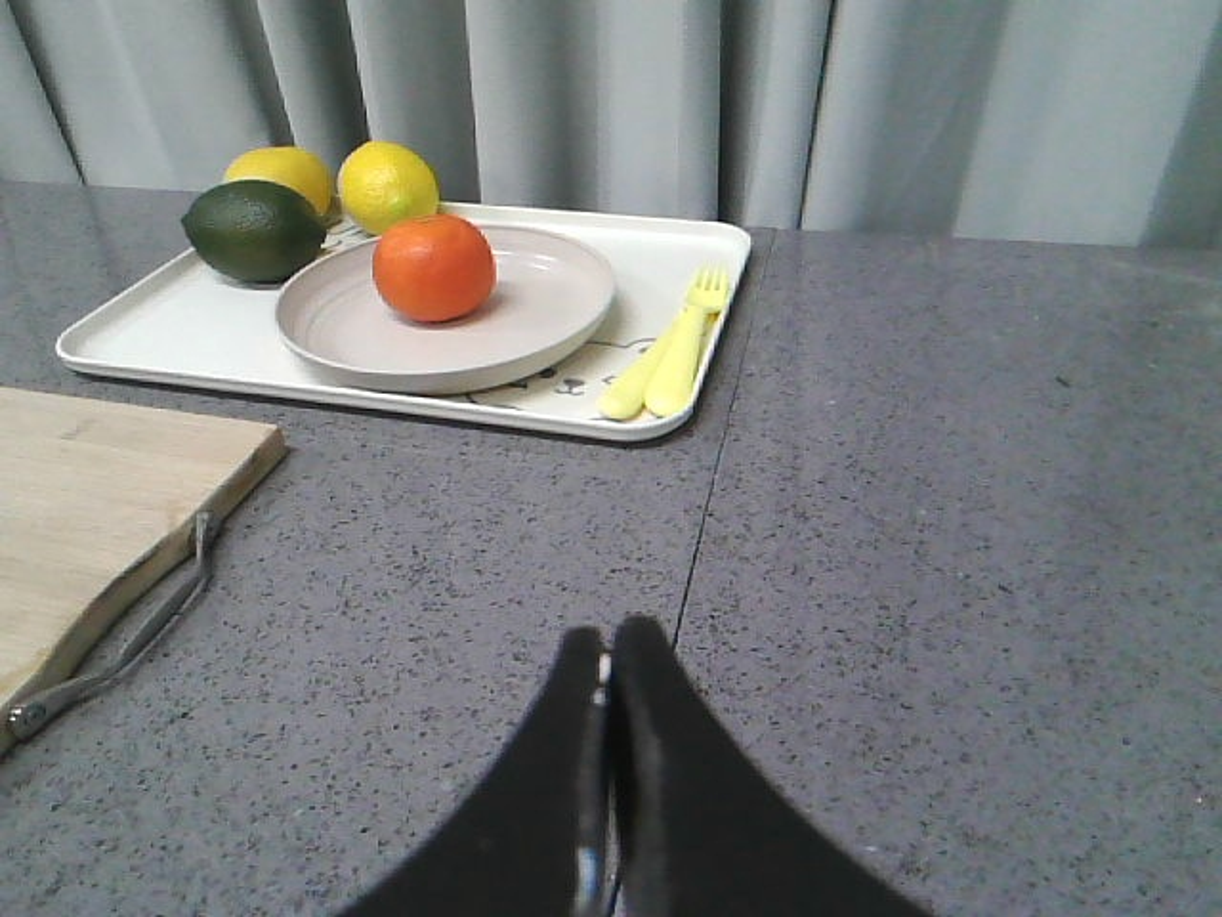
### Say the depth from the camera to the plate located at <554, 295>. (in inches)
About 23.2 in.

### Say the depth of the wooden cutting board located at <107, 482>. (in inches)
About 16.8 in.

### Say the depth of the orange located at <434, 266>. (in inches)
About 20.9 in.

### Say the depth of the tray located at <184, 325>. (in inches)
About 23.0 in.

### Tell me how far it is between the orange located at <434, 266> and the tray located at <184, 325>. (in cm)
About 17.3 cm.

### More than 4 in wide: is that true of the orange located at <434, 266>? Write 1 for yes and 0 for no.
0

